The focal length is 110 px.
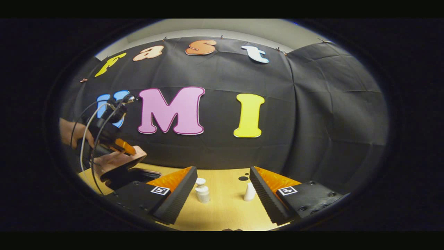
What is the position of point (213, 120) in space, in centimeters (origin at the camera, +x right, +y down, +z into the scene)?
(-5.0, -4.4, 57.5)

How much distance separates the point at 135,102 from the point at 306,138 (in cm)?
113.3

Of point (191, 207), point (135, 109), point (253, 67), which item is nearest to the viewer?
point (191, 207)

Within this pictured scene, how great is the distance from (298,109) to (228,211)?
817mm

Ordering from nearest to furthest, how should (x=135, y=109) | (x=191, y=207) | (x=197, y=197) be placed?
1. (x=191, y=207)
2. (x=197, y=197)
3. (x=135, y=109)

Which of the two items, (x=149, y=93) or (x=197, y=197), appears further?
(x=149, y=93)

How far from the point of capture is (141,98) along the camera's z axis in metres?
0.483

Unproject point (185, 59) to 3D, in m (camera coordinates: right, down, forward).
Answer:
(-0.224, -0.465, 0.518)

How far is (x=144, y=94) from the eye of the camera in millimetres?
486

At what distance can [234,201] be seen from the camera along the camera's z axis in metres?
0.379

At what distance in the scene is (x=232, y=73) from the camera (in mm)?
572

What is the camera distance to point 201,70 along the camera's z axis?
54.0cm

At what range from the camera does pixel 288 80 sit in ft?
2.154

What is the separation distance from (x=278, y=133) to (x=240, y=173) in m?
0.392

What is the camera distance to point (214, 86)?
0.558 m

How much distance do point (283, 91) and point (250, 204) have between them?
78.2 centimetres

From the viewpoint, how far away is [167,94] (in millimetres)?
516

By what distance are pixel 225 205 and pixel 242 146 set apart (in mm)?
390

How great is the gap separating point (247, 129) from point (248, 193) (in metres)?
0.387

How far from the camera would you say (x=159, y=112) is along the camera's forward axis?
516 millimetres

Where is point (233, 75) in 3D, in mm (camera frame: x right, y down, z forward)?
(63, -343, 573)

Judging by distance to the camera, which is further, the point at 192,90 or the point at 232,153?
the point at 232,153

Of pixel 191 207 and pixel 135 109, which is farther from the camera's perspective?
pixel 135 109
